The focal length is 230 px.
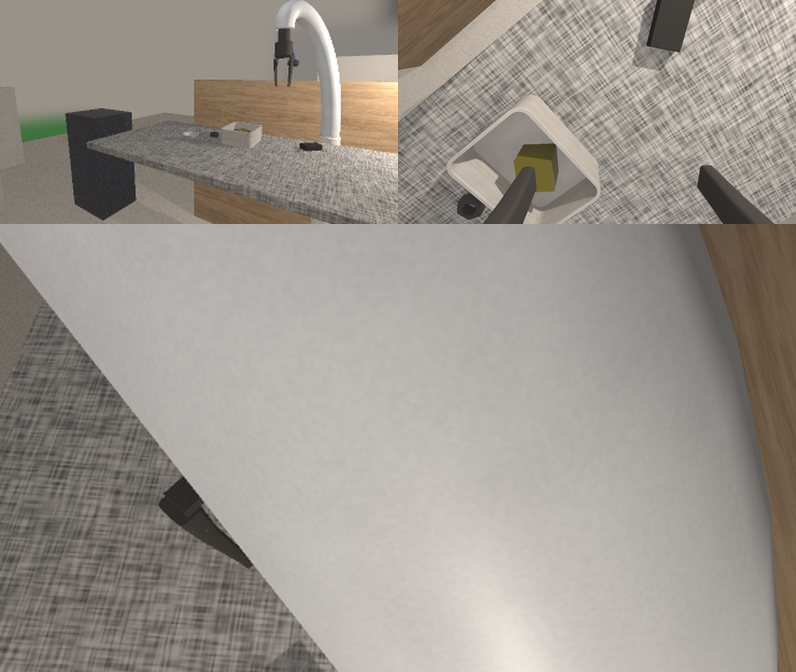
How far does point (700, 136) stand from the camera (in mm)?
389

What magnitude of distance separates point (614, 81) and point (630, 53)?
48 mm

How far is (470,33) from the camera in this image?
46.62 inches

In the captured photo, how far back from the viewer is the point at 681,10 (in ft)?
1.00

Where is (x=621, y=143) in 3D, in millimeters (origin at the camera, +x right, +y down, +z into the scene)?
(42, 53, 387)

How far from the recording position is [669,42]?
31.7 cm

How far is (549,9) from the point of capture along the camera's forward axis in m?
0.32

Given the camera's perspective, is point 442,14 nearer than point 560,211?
No

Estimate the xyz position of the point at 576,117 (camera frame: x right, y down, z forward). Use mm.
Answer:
(-33, 10, 369)

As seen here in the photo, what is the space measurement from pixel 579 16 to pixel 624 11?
2.47 inches

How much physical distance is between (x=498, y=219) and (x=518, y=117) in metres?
0.31

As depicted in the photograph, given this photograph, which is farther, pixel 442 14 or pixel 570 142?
pixel 442 14

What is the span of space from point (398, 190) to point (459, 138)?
15.3cm

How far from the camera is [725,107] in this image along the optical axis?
375 millimetres

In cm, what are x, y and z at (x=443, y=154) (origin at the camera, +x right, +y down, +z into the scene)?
(-25.4, 7.0, 37.9)

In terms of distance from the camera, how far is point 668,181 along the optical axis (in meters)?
0.41

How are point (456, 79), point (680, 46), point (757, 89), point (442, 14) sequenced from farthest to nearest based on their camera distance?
1. point (442, 14)
2. point (757, 89)
3. point (456, 79)
4. point (680, 46)

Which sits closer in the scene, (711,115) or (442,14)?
(711,115)

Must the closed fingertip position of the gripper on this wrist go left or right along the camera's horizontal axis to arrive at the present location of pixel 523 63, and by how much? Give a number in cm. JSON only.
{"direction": "left", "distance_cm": 11.9}

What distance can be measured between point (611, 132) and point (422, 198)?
1.162 feet

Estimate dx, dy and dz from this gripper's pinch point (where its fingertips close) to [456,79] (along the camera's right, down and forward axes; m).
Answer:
(-0.220, -0.078, 0.239)

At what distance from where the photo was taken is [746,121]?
1.259 ft

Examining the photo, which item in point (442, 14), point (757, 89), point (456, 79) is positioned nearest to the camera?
point (456, 79)

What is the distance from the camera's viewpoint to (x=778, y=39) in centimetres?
34.4

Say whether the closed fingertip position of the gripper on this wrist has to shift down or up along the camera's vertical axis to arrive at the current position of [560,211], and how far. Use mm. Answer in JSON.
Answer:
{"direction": "down", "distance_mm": 131}

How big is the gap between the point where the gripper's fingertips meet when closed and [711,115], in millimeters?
330

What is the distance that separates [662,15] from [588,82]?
5.48 inches
